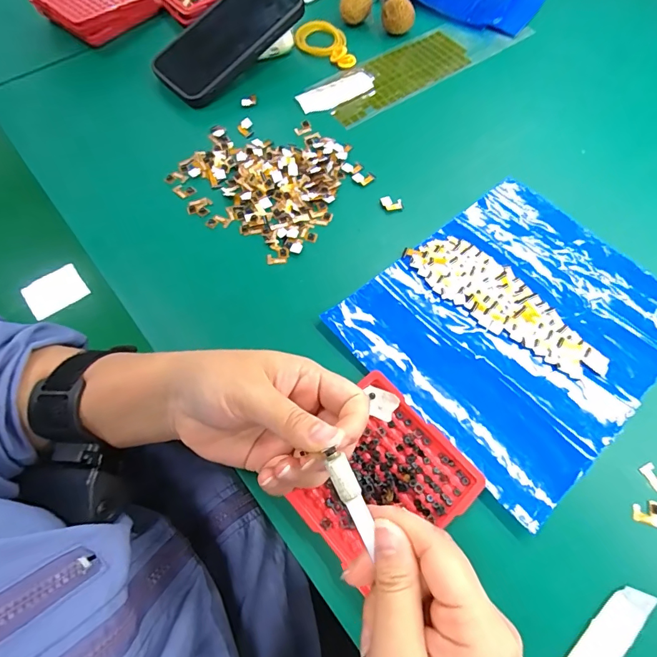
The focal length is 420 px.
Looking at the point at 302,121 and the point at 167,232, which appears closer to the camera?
the point at 167,232

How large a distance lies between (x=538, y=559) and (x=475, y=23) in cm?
53.9

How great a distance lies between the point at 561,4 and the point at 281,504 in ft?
2.09

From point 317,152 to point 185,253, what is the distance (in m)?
0.16

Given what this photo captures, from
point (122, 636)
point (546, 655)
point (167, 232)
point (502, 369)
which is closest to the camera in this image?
point (122, 636)

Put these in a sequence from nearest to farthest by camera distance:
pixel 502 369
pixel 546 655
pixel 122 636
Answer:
pixel 122 636
pixel 546 655
pixel 502 369

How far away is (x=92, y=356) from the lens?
26.6 centimetres

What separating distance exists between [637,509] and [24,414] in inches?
14.99

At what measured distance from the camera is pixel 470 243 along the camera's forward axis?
1.143 ft

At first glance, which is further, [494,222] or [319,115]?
[319,115]

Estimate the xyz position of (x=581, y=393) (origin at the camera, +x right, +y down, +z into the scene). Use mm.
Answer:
(176, 46, 291)

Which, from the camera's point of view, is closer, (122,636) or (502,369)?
(122,636)

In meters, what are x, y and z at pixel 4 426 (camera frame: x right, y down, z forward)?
(-0.193, 0.059, 0.248)

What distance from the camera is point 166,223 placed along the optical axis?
14.00 inches

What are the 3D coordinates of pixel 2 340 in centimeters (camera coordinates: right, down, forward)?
(-20.4, 0.7, 26.1)

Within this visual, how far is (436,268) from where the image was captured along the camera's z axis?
33.3 centimetres

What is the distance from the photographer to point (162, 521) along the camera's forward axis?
27.5 centimetres

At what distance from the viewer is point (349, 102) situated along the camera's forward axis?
0.43 m

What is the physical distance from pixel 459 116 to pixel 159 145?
29.7cm

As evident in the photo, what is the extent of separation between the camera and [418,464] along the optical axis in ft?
0.88

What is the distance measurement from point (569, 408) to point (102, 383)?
0.996ft

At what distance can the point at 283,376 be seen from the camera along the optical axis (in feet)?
0.75

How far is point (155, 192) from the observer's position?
1.203 feet
